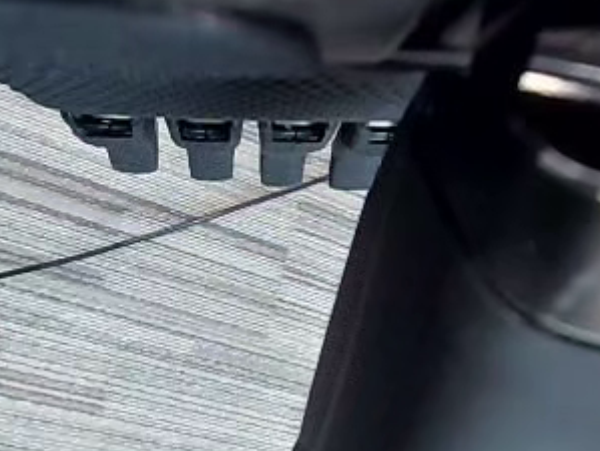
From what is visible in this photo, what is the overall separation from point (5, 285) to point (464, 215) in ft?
1.822

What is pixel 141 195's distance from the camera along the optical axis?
1.886 feet

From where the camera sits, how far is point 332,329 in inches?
2.67

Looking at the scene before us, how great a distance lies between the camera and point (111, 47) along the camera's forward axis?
6.0 centimetres

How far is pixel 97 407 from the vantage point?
55.5 centimetres

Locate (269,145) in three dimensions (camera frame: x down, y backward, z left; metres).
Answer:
(-0.015, -0.114, 0.006)

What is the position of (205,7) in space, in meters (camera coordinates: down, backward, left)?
(-0.019, -0.053, 0.008)

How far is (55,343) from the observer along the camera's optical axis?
1.777ft

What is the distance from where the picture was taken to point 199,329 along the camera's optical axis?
1.990ft

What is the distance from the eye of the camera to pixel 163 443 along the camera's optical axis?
1.908 ft

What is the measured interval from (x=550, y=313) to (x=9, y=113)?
568 mm

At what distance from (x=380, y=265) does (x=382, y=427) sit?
0.048 ft

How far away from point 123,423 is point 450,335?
1.899 ft

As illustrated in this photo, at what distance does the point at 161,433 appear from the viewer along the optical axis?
58.1 centimetres

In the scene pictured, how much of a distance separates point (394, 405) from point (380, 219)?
17 mm

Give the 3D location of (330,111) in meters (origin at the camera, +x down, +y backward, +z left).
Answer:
(-0.015, -0.078, -0.004)

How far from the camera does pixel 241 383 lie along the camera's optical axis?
2.046 ft
